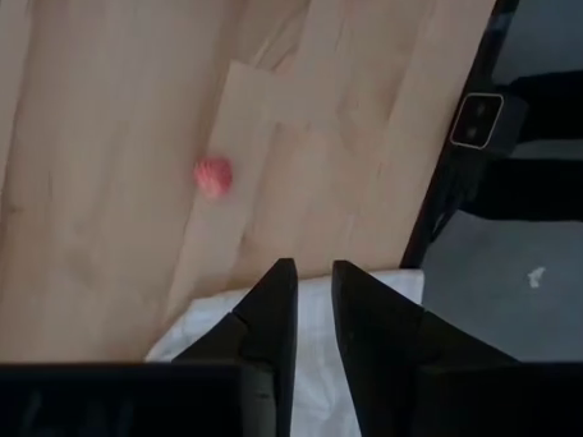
Centering the claw on the cloth at pixel (322, 418) means moving it 31 millimetres to the right and 251 millimetres down.
The remaining forward travel before the fingers are even with the cloth at pixel (322, 418) is 193 millimetres.
